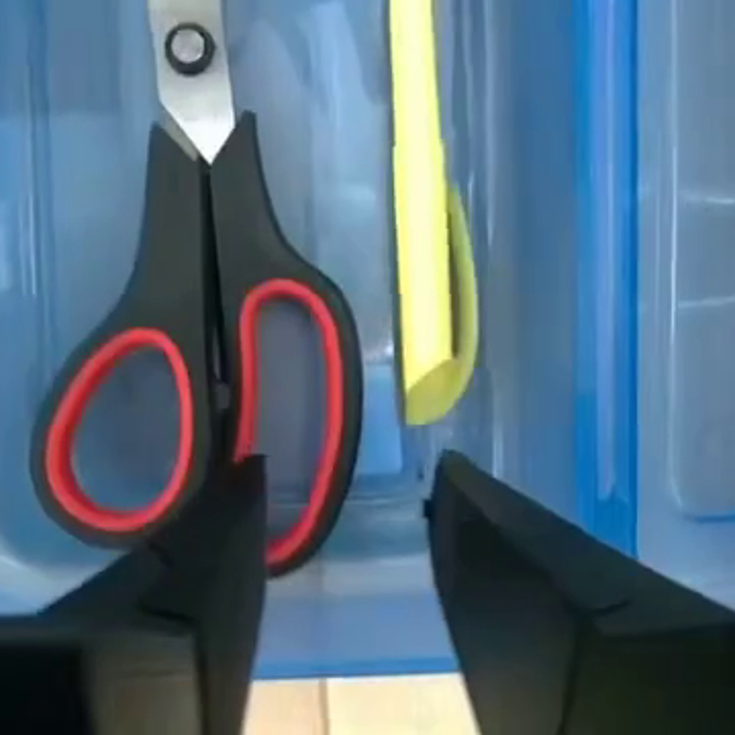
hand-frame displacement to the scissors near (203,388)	left 2.7 cm, up 0.4 cm, forward 3.1 cm
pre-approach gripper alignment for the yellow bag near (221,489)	not found
